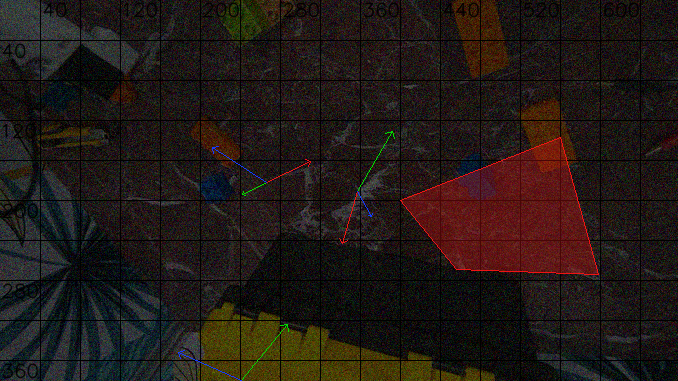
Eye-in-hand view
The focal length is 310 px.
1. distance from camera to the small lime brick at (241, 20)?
Around 28.3 centimetres
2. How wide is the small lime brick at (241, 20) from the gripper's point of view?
Around 3.7 centimetres
